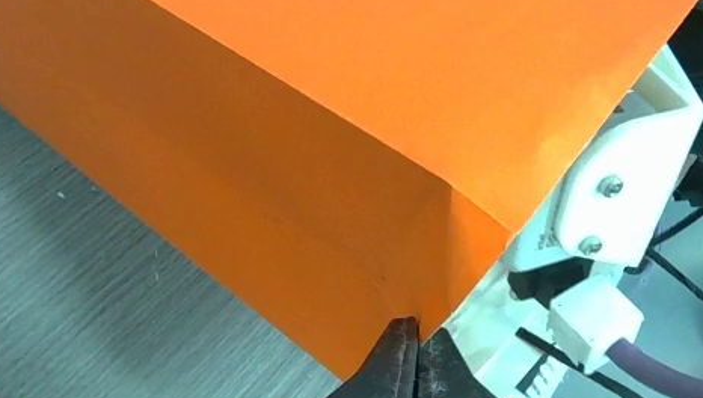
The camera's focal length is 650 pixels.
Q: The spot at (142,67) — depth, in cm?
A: 16.6
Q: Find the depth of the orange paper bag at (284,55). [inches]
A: 5.1
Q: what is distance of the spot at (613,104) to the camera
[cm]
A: 12.0
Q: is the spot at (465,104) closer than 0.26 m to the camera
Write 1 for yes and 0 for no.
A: 1
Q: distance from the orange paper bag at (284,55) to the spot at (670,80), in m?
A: 0.090
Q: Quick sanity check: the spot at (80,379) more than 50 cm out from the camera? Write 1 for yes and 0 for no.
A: 0
